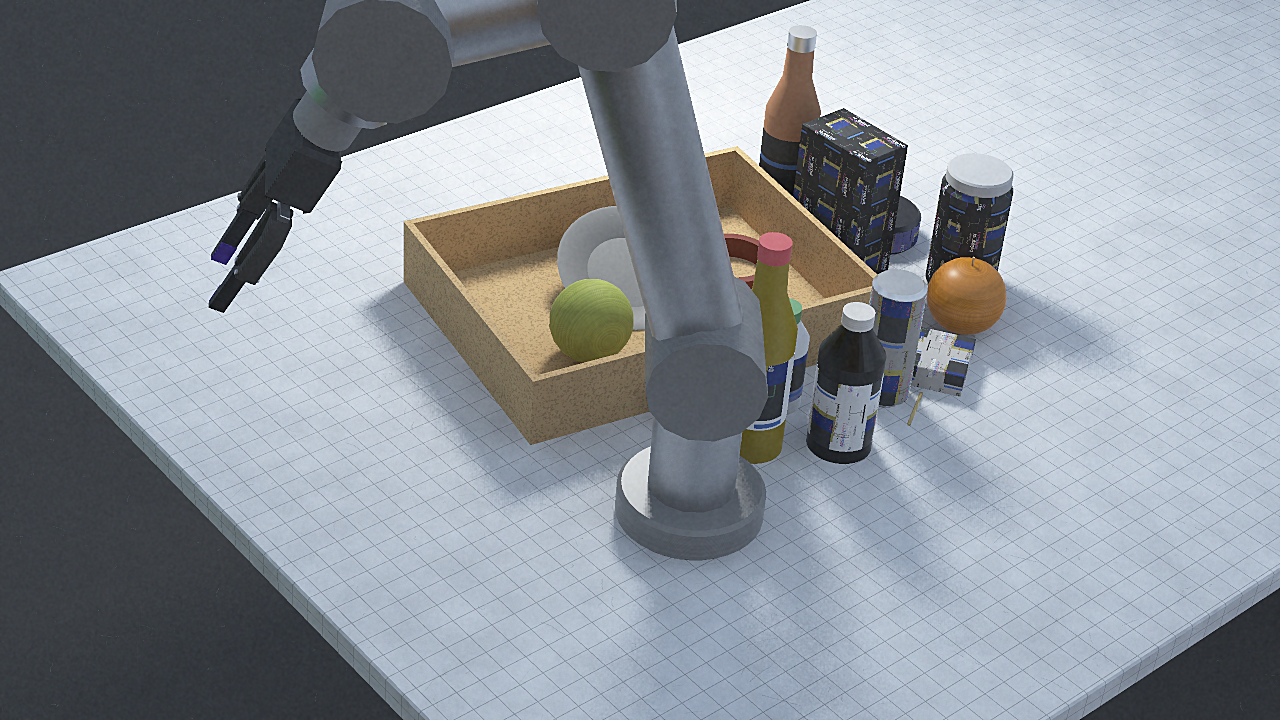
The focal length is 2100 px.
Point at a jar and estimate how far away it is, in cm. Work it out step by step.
Pixel: (971, 211)
Edge pixels: (936, 214), (1005, 227)
Apparent size = √((1005 - 936)² + (227 - 214)²) = 70 px
True size ≈ 7.2 cm
Distance = focal length · true size / apparent size = 2100 · 7.2 / 70 = 216.0 cm
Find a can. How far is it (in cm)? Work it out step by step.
Pixel: (898, 329)
Edge pixels: (879, 406), (902, 270)
Apparent size = √((902 - 879)² + (406 - 270)²) = 138 px
True size ≈ 14.0 cm
Distance = focal length · true size / apparent size = 2100 · 14.0 / 138 = 213.0 cm
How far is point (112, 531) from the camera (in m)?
3.008
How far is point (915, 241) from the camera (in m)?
2.305
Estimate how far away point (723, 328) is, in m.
1.757
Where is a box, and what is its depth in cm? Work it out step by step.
Pixel: (852, 182)
Edge pixels: (795, 180), (899, 197)
Apparent size = √((899 - 795)² + (197 - 180)²) = 105 px
True size ≈ 11.2 cm
Distance = focal length · true size / apparent size = 2100 · 11.2 / 105 = 224.0 cm
